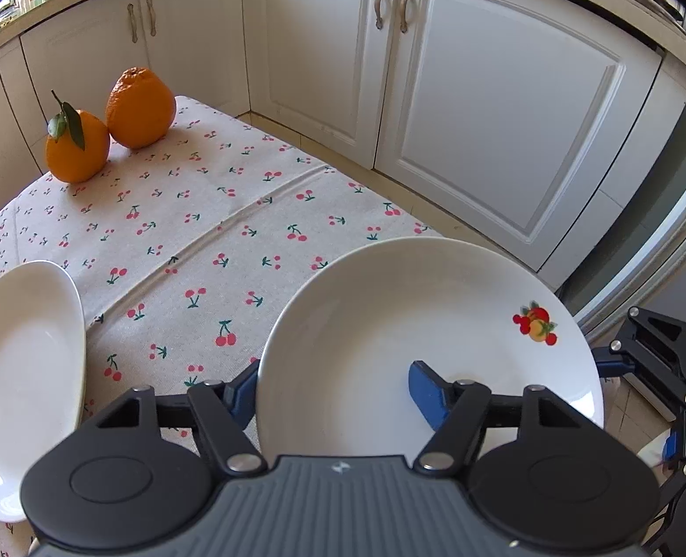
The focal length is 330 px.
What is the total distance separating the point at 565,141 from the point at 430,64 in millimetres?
354

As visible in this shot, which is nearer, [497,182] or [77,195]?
[77,195]

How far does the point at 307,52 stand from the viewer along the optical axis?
2.696 ft

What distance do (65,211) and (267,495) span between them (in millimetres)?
338

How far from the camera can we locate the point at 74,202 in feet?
0.788

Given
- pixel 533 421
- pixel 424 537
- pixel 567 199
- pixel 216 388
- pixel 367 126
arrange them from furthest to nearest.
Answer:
1. pixel 367 126
2. pixel 567 199
3. pixel 216 388
4. pixel 533 421
5. pixel 424 537

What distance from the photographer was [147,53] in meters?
0.704

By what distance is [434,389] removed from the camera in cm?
11.4

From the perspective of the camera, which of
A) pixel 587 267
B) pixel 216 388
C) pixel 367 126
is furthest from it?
pixel 367 126

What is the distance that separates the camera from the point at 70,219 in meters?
0.227

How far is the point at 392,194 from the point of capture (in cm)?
100.1

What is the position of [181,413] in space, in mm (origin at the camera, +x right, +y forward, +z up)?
(-48, 83, -40)

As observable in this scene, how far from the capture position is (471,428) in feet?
0.234

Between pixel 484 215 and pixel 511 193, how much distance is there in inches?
4.40

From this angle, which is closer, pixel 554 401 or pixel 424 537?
pixel 424 537

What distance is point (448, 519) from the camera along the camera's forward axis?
0.140 feet

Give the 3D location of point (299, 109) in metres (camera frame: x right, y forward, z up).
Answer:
(-0.151, 1.022, 0.587)

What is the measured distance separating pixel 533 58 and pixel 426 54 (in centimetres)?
25.7

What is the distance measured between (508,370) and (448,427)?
0.112 meters

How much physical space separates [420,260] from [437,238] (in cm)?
1.6

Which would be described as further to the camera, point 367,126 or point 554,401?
point 367,126

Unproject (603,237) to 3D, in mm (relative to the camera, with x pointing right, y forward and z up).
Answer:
(632, 606, 106)

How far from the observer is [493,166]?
2.309ft
